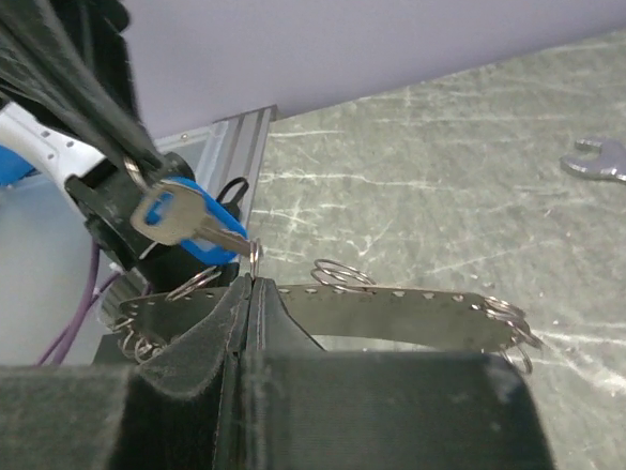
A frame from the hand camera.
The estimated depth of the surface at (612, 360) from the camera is 29 centimeters.
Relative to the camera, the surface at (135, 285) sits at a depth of 45 centimeters.
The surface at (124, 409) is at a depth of 3 centimeters.
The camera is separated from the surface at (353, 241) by 42 centimeters.
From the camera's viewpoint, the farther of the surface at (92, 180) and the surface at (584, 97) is the surface at (584, 97).
